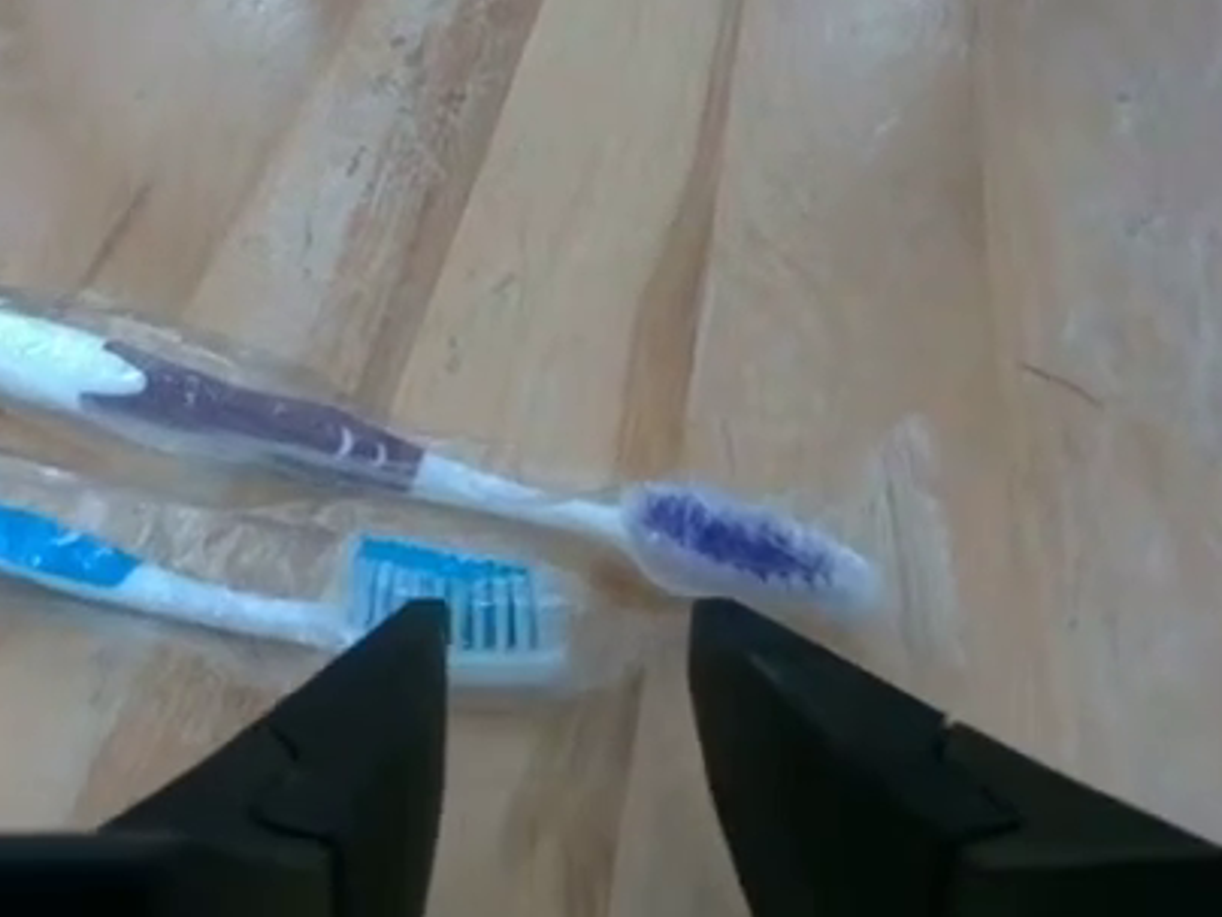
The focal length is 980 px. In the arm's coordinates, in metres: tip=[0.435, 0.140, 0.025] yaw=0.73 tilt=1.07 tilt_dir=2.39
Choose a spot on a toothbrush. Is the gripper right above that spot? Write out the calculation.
Toothbrush: pixel (715, 549)
Going straight down, the gripper lands at: (582, 727)
Offset right in the image ≈ 0.019 m
Offset up in the image ≈ 0.015 m
Image right, in the arm's axes = (cos(yaw), sin(yaw)) = (cos(0.73), sin(0.73)) = (0.745, 0.667)
Image up, in the arm's axes = (-sin(yaw), cos(yaw)) = (-0.667, 0.745)
Move = offset right · image right + offset up · image up = 0.019 · (0.745, 0.667) + 0.015 · (-0.667, 0.745) = (0.004, 0.024) m
New position = tip + move = (0.435, 0.140) + (0.004, 0.024) = (0.439, 0.164) m
Distance to move = √(0.004² + 0.024²) = 0.024 m
Lined up (within 0.02 m)? 0.024 ≥ 0.02, so no
